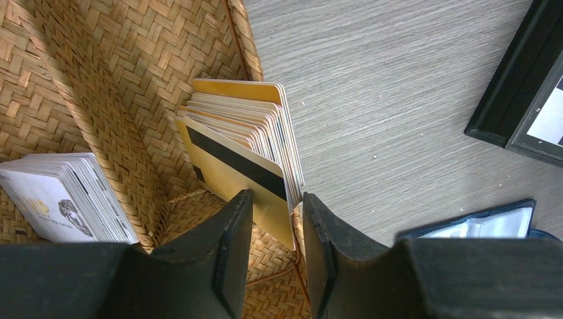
Of the spot at pixel [155, 160] and the spot at pixel [528, 175], the more remote from the camera is the spot at pixel [528, 175].
The nearer to the camera, of the spot at pixel [109, 206] and the spot at pixel [279, 71], is the spot at pixel [109, 206].
Of the two, the spot at pixel [325, 83] and the spot at pixel [530, 278], the farther is the spot at pixel [325, 83].
Measured from the camera, the spot at pixel [141, 240] is 15.5 cm away.
The straight-line distance between the spot at pixel [155, 160] and the spot at pixel [528, 175] is 34.6 cm.
